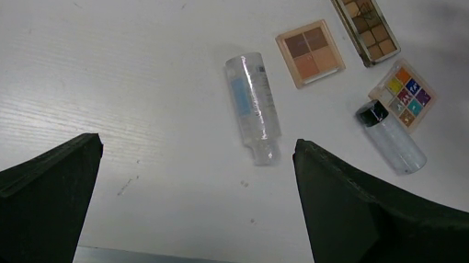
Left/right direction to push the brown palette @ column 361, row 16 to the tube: left.
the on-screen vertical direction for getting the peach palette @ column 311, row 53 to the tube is down
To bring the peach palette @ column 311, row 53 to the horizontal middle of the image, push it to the left.
